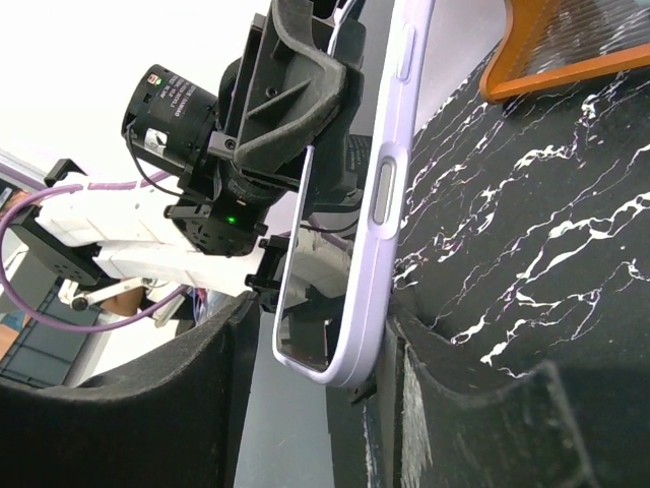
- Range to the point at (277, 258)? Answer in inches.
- 18.5 inches or so.
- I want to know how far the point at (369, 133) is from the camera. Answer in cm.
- Its depth is about 13.4 centimetres.
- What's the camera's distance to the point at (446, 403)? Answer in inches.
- About 2.1 inches.
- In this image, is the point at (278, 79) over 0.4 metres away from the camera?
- nope
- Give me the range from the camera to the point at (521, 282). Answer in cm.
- Estimated at 36.5 centimetres.
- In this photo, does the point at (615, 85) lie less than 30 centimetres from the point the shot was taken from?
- nope
